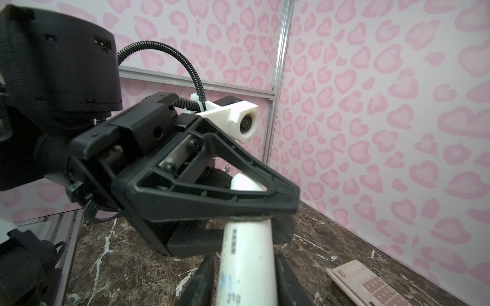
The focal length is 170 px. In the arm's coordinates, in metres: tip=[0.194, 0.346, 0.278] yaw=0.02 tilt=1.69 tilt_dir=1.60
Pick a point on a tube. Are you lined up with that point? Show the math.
Tube: pixel (246, 246)
Spot straight below the gripper: (241, 251)
Offset right in the picture ≈ 0.001 m
Offset up in the picture ≈ -0.012 m (measured in the arm's xy plane; from this camera angle, the point appears above the landing spot)
Picture right, in the arm's axes = (cos(yaw), sin(yaw)) = (cos(0.02), sin(0.02)) = (1.000, 0.020)
Picture up, in the arm's axes = (-sin(yaw), cos(yaw)) = (-0.020, 1.000)
Move = offset right × picture right + offset up × picture up = 0.001 × (1.000, 0.020) + (-0.012) × (-0.020, 1.000) = (0.001, -0.012) m
New position = tip + move = (0.194, 0.346) + (0.001, -0.012) = (0.195, 0.334) m
Length of the move = √(0.001² + (-0.012)²) = 0.012 m
Lined up (within 0.02 m)? 0.012 < 0.02, so yes
